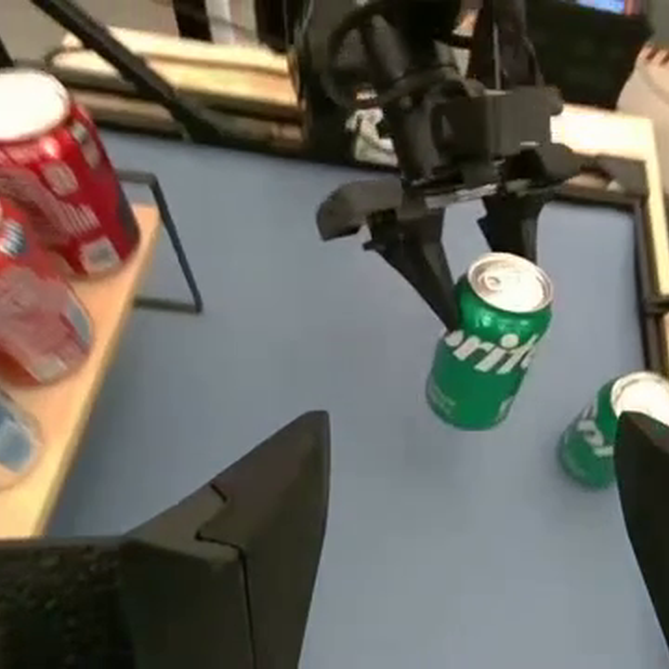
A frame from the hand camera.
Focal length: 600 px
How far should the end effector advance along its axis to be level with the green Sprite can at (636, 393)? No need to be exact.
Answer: About 31 centimeters.
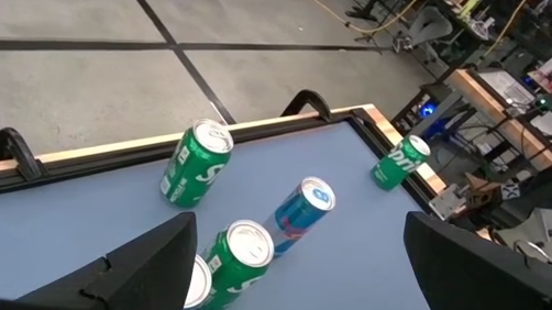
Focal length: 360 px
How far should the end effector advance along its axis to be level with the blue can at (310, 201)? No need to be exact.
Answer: About 31 centimeters.
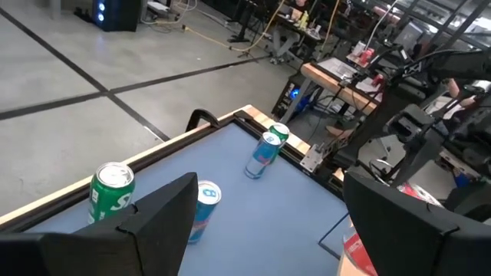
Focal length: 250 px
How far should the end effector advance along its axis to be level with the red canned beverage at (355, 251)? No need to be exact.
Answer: About 15 centimeters.
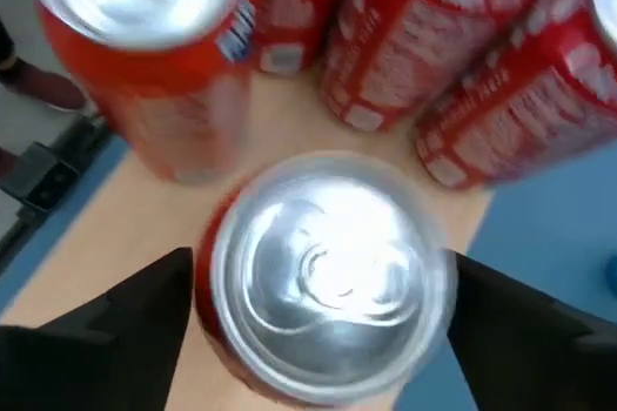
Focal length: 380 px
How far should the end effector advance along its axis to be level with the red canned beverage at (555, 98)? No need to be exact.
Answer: About 4 centimeters.
